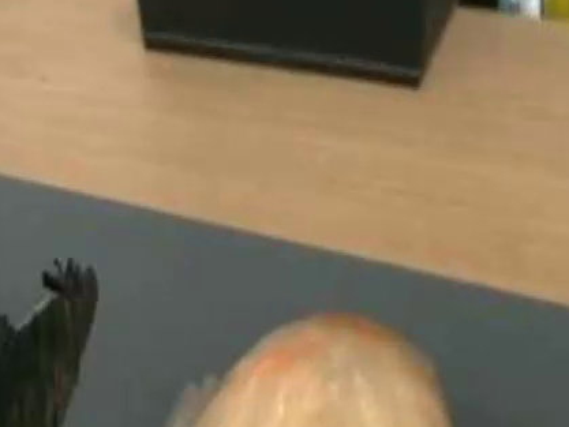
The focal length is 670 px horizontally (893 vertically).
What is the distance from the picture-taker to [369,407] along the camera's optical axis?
15.9cm

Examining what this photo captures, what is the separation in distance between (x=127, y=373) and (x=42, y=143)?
0.596ft

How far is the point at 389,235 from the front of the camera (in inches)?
12.12

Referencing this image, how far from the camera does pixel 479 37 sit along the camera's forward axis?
0.463 meters

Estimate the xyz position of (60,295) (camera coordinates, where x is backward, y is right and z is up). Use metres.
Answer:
(-0.115, -0.038, -0.011)

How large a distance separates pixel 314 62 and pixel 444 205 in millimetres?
139

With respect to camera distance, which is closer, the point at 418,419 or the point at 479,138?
the point at 418,419

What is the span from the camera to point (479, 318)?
259 mm

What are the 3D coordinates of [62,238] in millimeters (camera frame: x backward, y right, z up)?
(-321, -105, -9)

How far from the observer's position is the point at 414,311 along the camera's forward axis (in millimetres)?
264

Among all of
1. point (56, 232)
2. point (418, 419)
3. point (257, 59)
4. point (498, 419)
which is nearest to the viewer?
point (418, 419)

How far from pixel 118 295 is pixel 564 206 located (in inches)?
8.23

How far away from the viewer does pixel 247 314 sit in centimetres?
27.2

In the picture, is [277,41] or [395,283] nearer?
[395,283]

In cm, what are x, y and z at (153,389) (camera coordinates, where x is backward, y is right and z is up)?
(-24.6, -4.8, -4.9)

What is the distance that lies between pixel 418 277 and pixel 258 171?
10.8cm

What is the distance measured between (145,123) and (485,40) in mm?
232

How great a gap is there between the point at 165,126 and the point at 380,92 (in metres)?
0.130

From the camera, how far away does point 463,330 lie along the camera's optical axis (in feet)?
0.837

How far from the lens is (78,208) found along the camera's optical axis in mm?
340

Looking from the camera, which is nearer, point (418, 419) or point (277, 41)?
point (418, 419)

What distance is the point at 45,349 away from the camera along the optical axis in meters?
0.108

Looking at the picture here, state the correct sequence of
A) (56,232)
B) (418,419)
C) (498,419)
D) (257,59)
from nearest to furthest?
(418,419) < (498,419) < (56,232) < (257,59)
